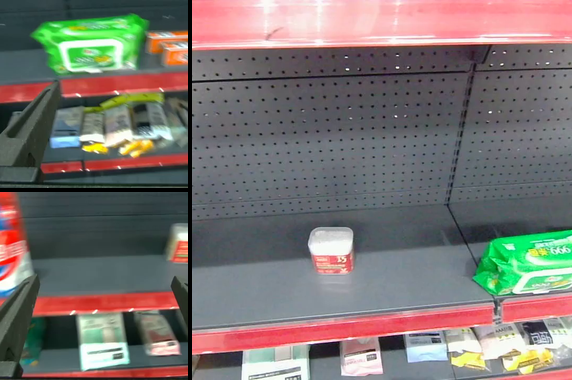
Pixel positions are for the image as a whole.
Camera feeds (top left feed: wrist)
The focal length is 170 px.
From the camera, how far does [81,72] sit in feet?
1.273

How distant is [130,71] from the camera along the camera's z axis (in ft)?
1.228

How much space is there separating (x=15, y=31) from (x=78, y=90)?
0.397 meters

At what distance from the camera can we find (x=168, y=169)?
0.928 meters

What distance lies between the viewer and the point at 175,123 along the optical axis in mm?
661

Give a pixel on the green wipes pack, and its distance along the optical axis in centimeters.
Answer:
(89, 44), 32.8 centimeters

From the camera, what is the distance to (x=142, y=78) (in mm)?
370

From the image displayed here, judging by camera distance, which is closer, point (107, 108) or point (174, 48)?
point (174, 48)

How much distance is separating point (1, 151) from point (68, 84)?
0.322 m

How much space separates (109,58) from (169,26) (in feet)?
1.224

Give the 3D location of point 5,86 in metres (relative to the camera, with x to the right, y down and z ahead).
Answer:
(-0.200, -0.017, 0.416)

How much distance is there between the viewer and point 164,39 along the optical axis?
0.397 meters

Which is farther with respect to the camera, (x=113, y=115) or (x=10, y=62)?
(x=113, y=115)

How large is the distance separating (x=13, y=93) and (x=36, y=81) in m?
0.064

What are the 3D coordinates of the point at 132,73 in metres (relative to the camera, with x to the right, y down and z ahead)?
(0.083, -0.045, 0.372)

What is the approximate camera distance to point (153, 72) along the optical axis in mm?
368

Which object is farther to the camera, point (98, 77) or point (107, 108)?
point (107, 108)

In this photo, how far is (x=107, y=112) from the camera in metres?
0.780
